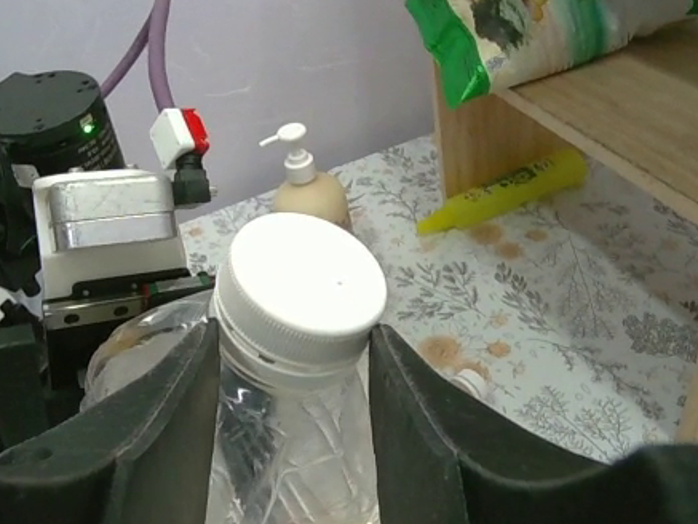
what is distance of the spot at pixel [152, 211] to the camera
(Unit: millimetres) 218 mm
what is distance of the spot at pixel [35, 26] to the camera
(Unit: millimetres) 689 mm
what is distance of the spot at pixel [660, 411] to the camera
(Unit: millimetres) 531 mm
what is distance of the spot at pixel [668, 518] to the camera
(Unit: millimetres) 34 mm
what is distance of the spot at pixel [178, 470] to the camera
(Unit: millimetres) 88 mm
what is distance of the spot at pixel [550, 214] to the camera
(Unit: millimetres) 742 mm
